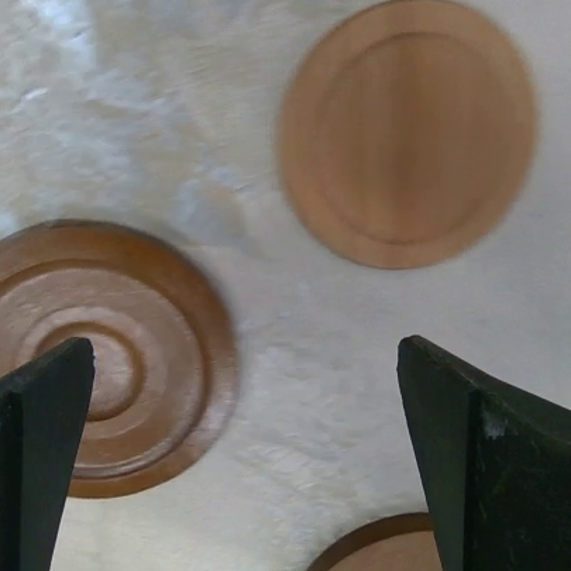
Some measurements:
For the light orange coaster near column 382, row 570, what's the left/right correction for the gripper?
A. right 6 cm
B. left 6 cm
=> A
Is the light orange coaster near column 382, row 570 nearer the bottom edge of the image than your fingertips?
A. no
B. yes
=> B
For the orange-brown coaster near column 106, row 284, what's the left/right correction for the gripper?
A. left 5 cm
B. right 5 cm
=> A
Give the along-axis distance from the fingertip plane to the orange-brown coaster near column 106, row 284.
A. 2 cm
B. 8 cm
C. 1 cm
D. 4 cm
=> D
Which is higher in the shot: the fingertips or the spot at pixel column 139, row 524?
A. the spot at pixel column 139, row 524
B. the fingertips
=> B
